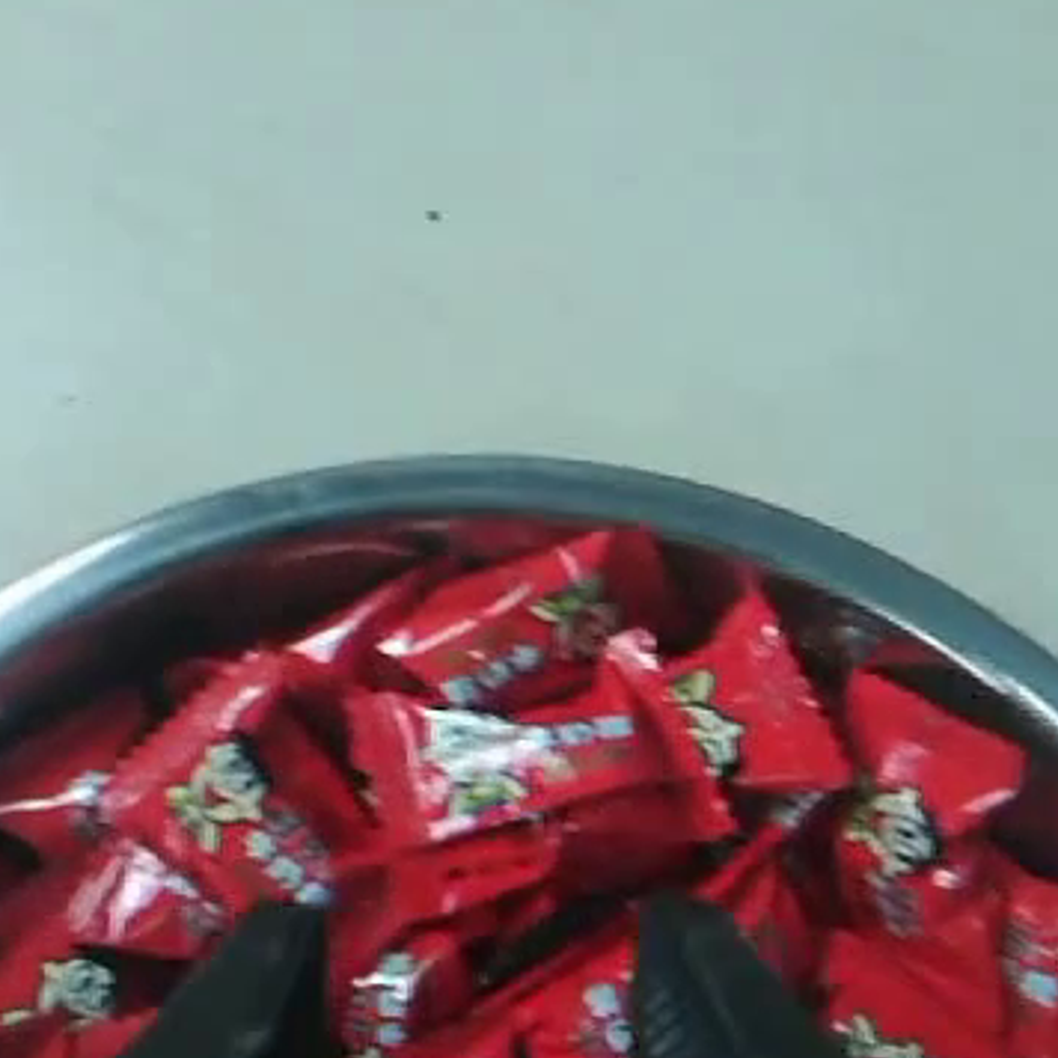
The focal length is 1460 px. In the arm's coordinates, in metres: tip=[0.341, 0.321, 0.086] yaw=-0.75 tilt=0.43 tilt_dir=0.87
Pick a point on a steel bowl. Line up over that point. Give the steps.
Steel bowl: at (221, 569)
Going straight down, the gripper lands at: (489, 897)
Gap right in the picture ≈ -0.036 m
Gap up in the picture ≈ 0.043 m
Picture right, in the arm's axes = (cos(yaw), sin(yaw)) = (cos(-0.75), sin(-0.75)) = (0.732, -0.682)
Picture up, in the arm's axes = (-sin(yaw), cos(yaw)) = (0.682, 0.732)
Move = gap right × picture right + gap up × picture up = -0.036 × (0.732, -0.682) + 0.043 × (0.682, 0.732) = (0.003, 0.056) m
Goal = tip + move = (0.341, 0.321) + (0.003, 0.056) = (0.344, 0.377) m
Distance to move = √(0.003² + 0.056²) = 0.056 m
Lined up to begin with (within 0.02 m)? 0.056 ≥ 0.02, so no
